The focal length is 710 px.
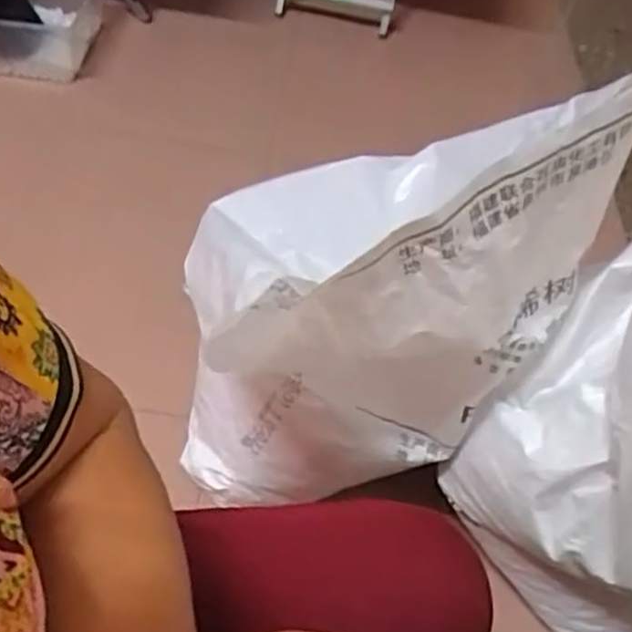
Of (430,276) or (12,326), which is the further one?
(430,276)

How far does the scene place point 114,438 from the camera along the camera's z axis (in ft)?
1.17

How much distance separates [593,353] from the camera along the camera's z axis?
0.75m

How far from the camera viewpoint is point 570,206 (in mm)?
632

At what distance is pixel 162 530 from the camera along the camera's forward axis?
1.111ft

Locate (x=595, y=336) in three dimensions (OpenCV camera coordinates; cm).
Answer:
(29.1, 2.0, 74.9)

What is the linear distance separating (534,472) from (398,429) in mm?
157

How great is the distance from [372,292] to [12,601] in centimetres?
37.7

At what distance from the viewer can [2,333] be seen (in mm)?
278

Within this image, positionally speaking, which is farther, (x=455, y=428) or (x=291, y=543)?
(x=455, y=428)

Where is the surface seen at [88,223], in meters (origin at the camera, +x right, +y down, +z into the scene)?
(-0.520, -0.210, 1.598)

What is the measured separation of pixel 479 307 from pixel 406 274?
0.308 ft

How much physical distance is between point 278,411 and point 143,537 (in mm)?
508

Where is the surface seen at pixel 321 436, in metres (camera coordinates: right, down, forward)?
(0.006, 0.139, 0.834)

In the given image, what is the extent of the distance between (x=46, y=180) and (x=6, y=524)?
4.650ft

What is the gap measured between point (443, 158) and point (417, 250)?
24.1 centimetres

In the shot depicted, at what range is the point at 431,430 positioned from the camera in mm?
817

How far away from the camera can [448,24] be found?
1.80 metres

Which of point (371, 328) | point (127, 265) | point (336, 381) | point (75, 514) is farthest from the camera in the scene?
point (127, 265)

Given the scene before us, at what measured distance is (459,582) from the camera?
1.667ft

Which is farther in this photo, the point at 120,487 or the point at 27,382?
the point at 120,487

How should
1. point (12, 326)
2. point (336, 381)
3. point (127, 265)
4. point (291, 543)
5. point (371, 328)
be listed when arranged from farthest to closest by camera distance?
1. point (127, 265)
2. point (336, 381)
3. point (371, 328)
4. point (291, 543)
5. point (12, 326)

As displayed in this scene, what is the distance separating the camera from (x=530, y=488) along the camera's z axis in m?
0.73
